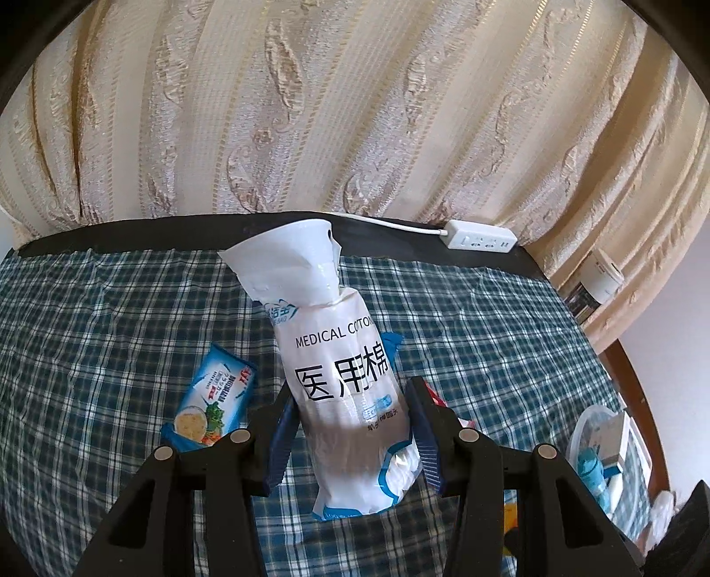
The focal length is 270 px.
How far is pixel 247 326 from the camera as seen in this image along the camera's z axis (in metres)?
0.255

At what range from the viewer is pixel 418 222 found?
454mm

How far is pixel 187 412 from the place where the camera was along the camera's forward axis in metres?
0.169

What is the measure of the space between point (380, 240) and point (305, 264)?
32.8 cm

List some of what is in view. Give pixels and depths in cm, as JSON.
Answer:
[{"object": "blue snack packet", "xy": [213, 400], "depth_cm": 18.2}, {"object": "cotton swab bag", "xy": [346, 382], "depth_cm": 9.4}]

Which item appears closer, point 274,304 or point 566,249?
point 274,304

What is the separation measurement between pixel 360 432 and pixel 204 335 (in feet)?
0.681

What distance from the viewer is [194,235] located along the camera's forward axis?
31.7 cm

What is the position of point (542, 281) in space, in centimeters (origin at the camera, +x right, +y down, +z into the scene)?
(39.8, -6.6, 48.9)

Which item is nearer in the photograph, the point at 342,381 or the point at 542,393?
the point at 342,381

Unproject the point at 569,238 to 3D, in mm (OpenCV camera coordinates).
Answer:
(467, -162, 450)

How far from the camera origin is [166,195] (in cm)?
29.0

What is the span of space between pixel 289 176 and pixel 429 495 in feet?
1.326

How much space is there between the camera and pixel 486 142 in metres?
0.328

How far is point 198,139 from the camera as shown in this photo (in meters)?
0.248

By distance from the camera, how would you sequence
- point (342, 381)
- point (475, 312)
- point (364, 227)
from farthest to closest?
point (364, 227) > point (475, 312) > point (342, 381)

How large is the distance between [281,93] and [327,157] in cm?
11.3

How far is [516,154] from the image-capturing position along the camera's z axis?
34.6 cm
